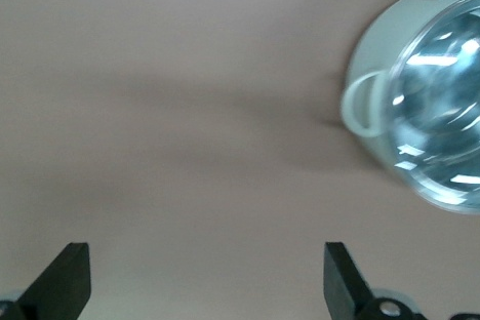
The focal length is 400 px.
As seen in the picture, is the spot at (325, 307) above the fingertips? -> No.
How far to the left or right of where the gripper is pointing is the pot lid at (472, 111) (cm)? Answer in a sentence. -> With respect to the gripper tips, the lateral displacement of the pot lid at (472, 111) is 29.1 centimeters right.
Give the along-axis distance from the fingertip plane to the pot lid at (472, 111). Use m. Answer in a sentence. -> To be level with the pot lid at (472, 111), the gripper must still advance 0.302 meters.
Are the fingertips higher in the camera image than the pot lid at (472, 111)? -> No.
